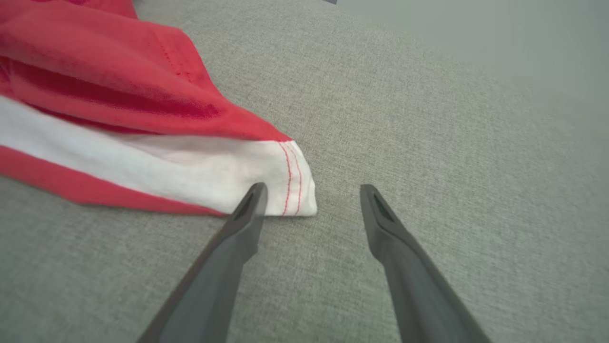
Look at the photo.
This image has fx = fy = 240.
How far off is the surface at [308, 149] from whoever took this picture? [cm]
13.2 centimetres.
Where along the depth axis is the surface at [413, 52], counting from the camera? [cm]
22.7 centimetres.
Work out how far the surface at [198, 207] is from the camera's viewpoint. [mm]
103 millimetres.
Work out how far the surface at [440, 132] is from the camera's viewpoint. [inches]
6.4 inches.
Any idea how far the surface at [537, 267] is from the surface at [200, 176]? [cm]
17.6 centimetres.
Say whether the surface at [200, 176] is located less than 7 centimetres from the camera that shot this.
No.
